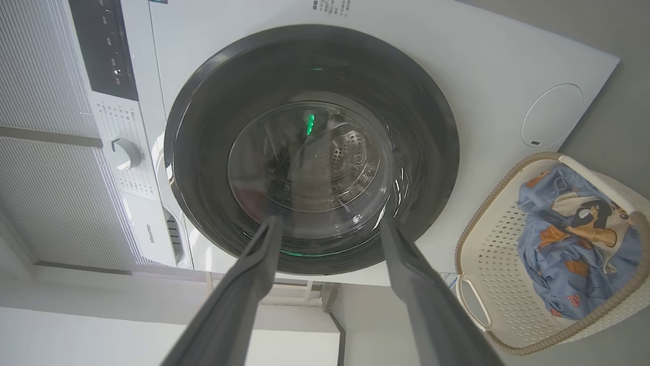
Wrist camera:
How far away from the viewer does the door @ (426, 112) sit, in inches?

13.4

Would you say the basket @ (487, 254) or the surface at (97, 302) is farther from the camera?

surface at (97, 302)

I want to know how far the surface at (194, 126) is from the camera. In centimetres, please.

34.7

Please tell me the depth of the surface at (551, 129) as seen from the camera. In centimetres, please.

40.8

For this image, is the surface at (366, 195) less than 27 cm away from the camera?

no

